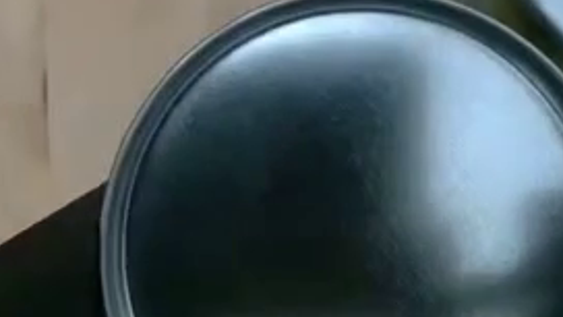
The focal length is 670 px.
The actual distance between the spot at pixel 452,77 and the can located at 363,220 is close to 0.02 m.
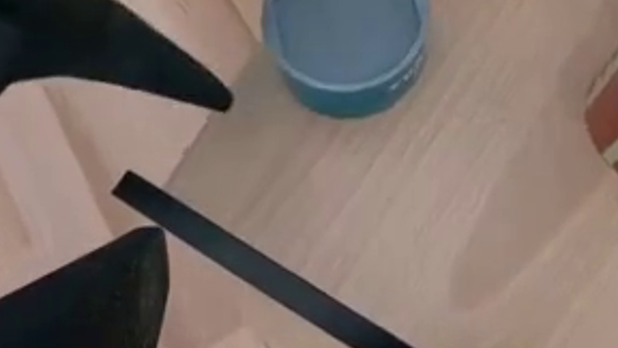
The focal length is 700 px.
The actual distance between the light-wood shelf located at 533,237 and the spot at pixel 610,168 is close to 0.04 m.
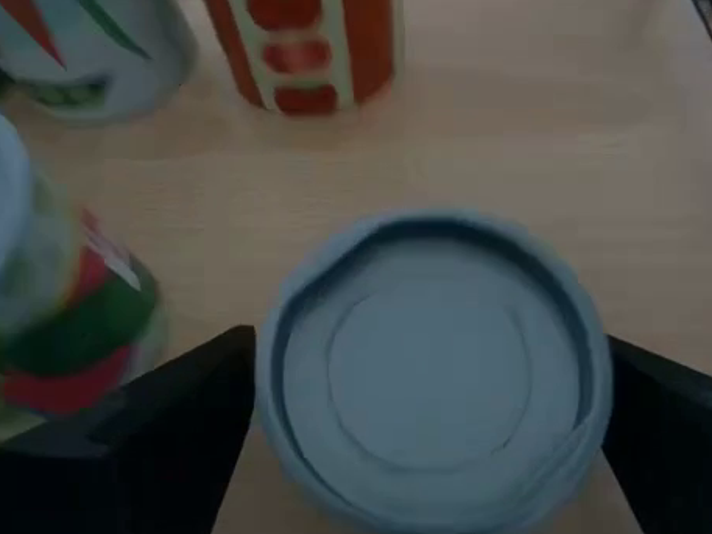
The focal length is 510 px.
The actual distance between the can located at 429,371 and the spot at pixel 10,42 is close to 0.15 m.
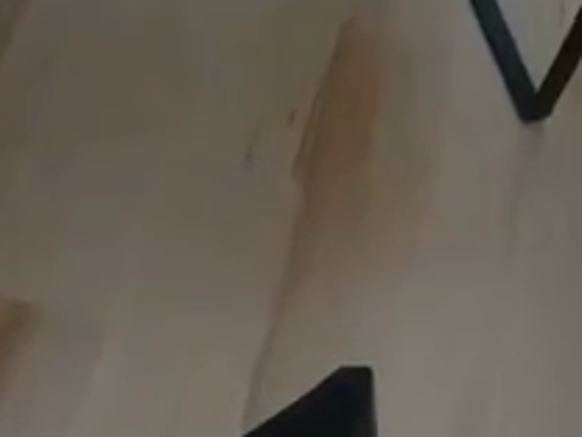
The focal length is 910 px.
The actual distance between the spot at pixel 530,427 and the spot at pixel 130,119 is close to 0.18 m.
